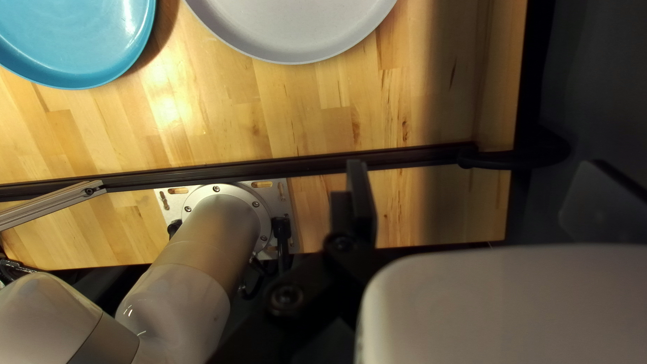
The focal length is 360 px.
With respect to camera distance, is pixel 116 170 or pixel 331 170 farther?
pixel 116 170

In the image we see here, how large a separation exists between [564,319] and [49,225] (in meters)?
0.66

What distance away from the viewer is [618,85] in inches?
14.33

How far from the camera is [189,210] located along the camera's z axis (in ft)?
1.63

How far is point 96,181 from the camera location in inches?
18.66

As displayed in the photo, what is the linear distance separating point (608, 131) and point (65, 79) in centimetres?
61.3

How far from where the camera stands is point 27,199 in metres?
0.51

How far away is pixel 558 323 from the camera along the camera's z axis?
2.48 inches

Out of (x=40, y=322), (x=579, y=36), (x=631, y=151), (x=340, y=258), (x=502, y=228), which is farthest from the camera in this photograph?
(x=502, y=228)

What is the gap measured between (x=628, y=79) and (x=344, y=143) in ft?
0.97

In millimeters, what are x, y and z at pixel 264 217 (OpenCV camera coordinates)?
(-76, 52, 493)

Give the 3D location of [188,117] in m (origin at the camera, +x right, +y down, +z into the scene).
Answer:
(-0.164, -0.078, 0.447)

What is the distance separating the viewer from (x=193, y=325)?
306 mm

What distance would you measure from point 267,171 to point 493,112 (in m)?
0.28

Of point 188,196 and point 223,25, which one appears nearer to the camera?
point 223,25

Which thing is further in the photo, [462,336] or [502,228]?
[502,228]

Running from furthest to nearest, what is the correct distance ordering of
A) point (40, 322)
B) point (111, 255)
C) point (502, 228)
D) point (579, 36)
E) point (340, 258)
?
point (111, 255) > point (502, 228) > point (579, 36) > point (40, 322) > point (340, 258)

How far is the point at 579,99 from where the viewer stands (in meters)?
0.41

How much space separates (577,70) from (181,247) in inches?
19.21

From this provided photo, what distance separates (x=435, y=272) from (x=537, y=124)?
504mm

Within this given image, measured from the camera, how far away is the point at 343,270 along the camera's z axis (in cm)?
9.6

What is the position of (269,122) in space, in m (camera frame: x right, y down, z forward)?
(-0.062, -0.071, 0.442)

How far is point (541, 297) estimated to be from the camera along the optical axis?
6.7 centimetres
